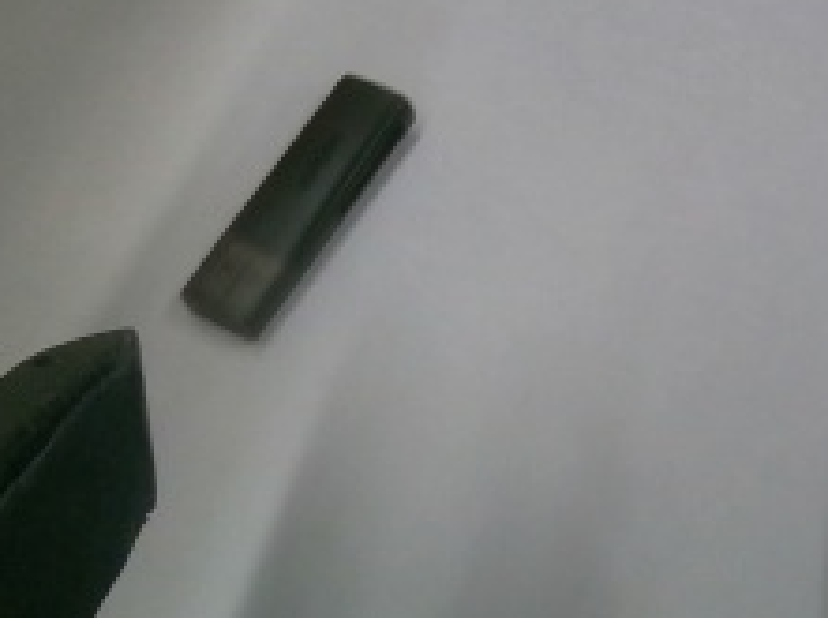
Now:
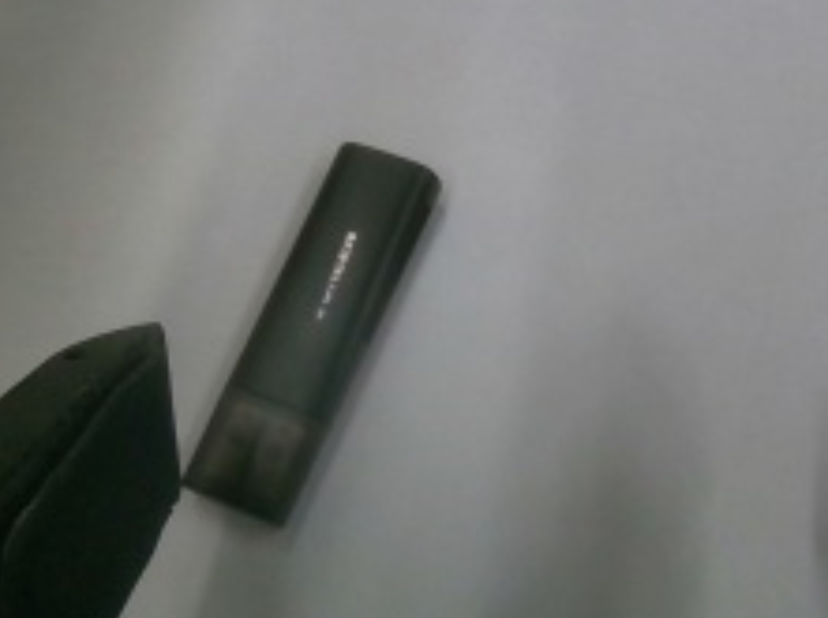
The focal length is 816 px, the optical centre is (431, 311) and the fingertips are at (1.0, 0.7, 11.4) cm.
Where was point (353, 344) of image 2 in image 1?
[327, 216]
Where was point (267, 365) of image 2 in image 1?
[259, 219]
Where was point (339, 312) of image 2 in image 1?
[320, 189]
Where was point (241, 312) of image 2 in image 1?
[243, 190]
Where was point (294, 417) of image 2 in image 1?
[275, 257]
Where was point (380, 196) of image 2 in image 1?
[365, 114]
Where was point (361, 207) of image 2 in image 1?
[349, 118]
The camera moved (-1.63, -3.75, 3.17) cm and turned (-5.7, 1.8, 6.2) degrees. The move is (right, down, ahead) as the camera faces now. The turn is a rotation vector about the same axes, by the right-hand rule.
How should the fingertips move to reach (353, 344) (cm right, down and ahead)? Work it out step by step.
Same point in image 1: (327, 216)
Lens distortion: small
Without the rotation = (327, 216) rotated by (5.7, -1.8, -6.2) degrees = (285, 146)
Shift in y = 146 − 344 = -198 px
Pixels from centre = 146 − 311 = -165 px
Depth = (focal length × move down − pixels from centre × move ahead) ÷ shift = (816 × (-3.75) − (-165) × 3.17) ÷ (-198) = (-3060 − (-523.05)) ÷ (-198) = -2536.95 ÷ (-198) = 12.8 cm
Right of the camera = (x − centre x) × depth ÷ focal length = (353 − 431) × 12.8 ÷ 816 = -1.2 cm
Down from the camera = (y − centre y) × depth ÷ focal length = (344 − 311) × 12.8 ÷ 816 = 0.5 cm
Offset = (right, down, depth) − fingertips = (-1.2, 0.5, 12.8) − (1.0, 0.7, 11.4) = (-2.2, -0.2, 1.4) cm
Between the fingers? maybe
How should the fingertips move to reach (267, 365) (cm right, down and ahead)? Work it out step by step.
Same point in image 1: (259, 219)
Lens distortion: small
Without the rotation = (259, 219) rotated by (5.7, -1.8, -6.2) degrees = (216, 156)
Shift in y = 156 − 365 = -209 px
Pixels from centre = 156 − 311 = -155 px
Depth = (focal length × move down − pixels from centre × move ahead) ÷ shift = (816 × (-3.75) − (-155) × 3.17) ÷ (-209) = (-3060 − (-491.35)) ÷ (-209) = -2568.65 ÷ (-209) = 12.3 cm
Right of the camera = (x − centre x) × depth ÷ focal length = (267 − 431) × 12.3 ÷ 816 = -2.5 cm
Down from the camera = (y − centre y) × depth ÷ focal length = (365 − 311) × 12.3 ÷ 816 = 0.8 cm
Offset = (right, down, depth) − fingertips = (-2.5, 0.8, 12.3) − (1.0, 0.7, 11.4) = (-3.5, 0.1, 0.9) cm
Between the fingers? maybe
